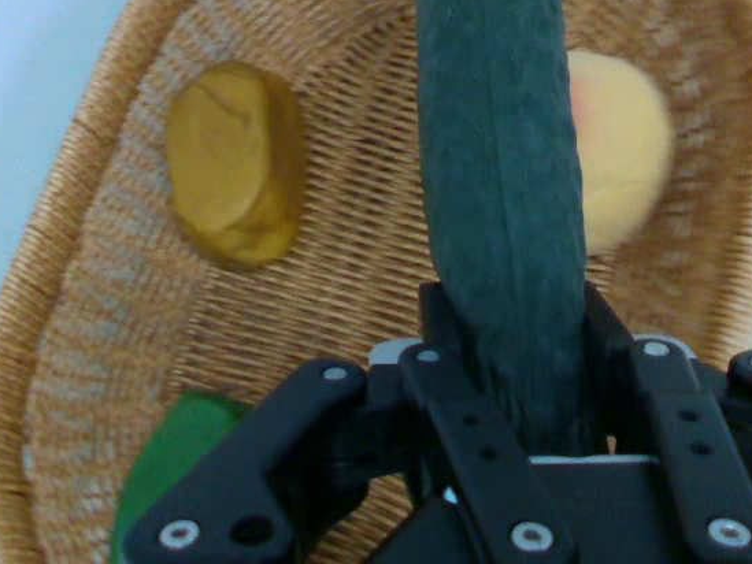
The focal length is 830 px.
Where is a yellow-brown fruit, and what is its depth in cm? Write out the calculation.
Pixel: (236, 162)
Endpoints: (235, 60), (235, 263)
Apparent size = 263 - 60 = 203 px
True size: about 8.5 cm
Depth = focal length * true size / apparent size = 830 * 8.5 / 203 = 34.8 cm
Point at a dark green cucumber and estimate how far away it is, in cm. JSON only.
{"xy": [499, 169], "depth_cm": 17.2}
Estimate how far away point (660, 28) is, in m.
0.34
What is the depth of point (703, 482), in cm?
10.4
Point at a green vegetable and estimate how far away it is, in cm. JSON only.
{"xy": [177, 456], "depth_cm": 28.5}
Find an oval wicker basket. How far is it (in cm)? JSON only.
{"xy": [103, 112], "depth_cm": 34.0}
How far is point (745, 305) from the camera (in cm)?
25.6
